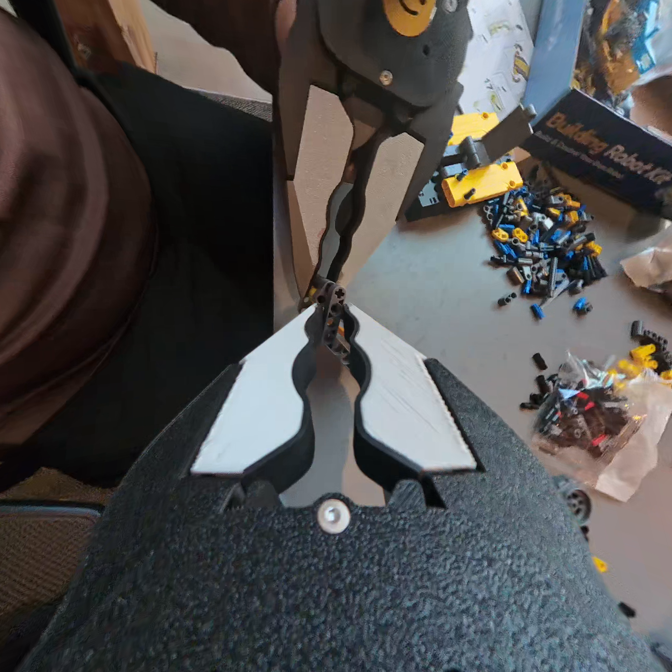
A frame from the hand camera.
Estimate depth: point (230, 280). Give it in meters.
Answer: 0.314 meters.
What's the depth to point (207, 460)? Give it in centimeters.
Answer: 6.5 centimeters.
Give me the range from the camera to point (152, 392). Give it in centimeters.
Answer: 26.2 centimeters.
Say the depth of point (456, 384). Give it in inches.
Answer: 3.4 inches.
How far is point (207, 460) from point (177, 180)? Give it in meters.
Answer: 0.352 meters.
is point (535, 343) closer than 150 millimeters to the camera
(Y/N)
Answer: N.
